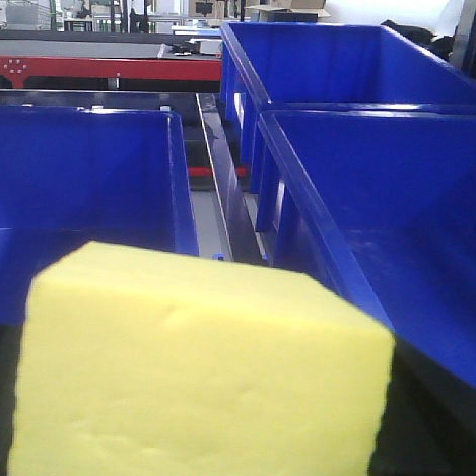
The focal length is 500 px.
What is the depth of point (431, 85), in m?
0.807
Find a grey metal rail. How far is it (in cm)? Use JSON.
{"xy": [218, 186], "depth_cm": 80.8}
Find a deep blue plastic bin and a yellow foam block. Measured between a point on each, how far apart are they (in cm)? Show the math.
Deep blue plastic bin: pixel (64, 176), depth ≈ 65.0 cm
Yellow foam block: pixel (202, 368), depth ≈ 7.8 cm
Gap across the image ≈ 17.8 cm
Depth gap = 65.0 - 7.8 = 57.2 cm
Distance = sqrt(gap across the image^2 + depth gap^2) = sqrt(17.8^2 + 57.2^2) = 59.9 cm
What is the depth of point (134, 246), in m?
0.660
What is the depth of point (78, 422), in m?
0.080
